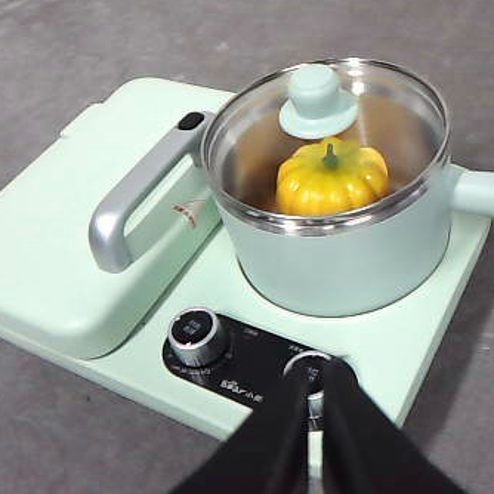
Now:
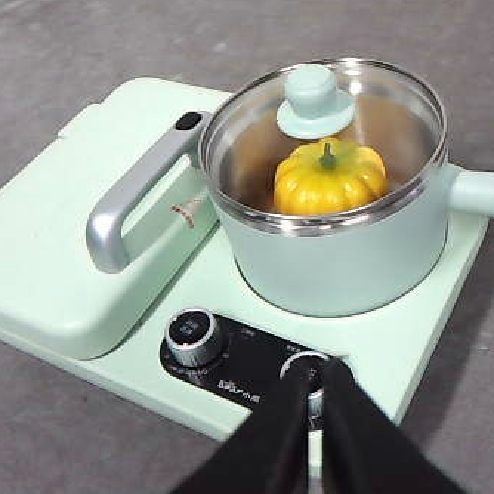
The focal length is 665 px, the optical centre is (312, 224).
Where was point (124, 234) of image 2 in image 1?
[127, 234]
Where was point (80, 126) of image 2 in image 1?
[82, 126]
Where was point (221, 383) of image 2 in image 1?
[223, 383]
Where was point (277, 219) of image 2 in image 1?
[279, 219]
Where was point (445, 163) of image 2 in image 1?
[448, 164]
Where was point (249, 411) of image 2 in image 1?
[250, 411]
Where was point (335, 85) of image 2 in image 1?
[337, 85]
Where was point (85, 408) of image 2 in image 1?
[87, 408]
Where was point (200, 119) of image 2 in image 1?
[202, 119]
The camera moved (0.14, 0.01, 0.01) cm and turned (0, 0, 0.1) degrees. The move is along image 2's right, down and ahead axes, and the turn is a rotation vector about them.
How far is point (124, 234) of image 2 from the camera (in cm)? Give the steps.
Same point in image 1: (127, 234)
Lens distortion: small
Corrected for the turn = (127, 234) rotated by (0, 0, -0.1) degrees = (127, 234)
Parallax in x = 127 - 124 = 3 px, too small to triangulate
Estimated depth: about 44.7 cm
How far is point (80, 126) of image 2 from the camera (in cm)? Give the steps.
Same point in image 1: (82, 126)
Lens distortion: small
Corrected for the turn = (82, 126) rotated by (0, 0, -0.1) degrees = (82, 126)
Parallax in x = 82 - 80 = 2 px, too small to triangulate
Estimated depth: about 57.5 cm
